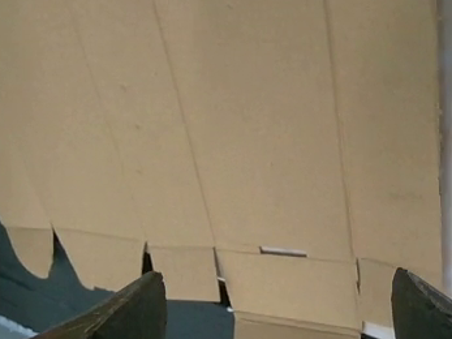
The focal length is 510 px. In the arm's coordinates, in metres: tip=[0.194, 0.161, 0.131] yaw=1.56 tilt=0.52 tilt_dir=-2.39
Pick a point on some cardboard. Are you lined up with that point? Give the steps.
Cardboard: at (193, 77)
Where the gripper would land: (373, 141)
Error right in the picture ≈ -0.097 m
Error up in the picture ≈ 0.021 m
Picture right, in the arm's axes = (cos(yaw), sin(yaw)) = (cos(1.56), sin(1.56)) = (0.011, 1.000)
Picture up, in the arm's axes = (-sin(yaw), cos(yaw)) = (-1.000, 0.011)
Move = error right · picture right + error up · picture up = -0.097 · (0.011, 1.000) + 0.021 · (-1.000, 0.011) = (-0.022, -0.097) m
Goal = tip + move = (0.194, 0.161) + (-0.022, -0.097) = (0.172, 0.064) m
Length of the move = √((-0.022)² + (-0.097)²) = 0.099 m
Lined up (within 0.02 m)? 0.099 ≥ 0.02, so no
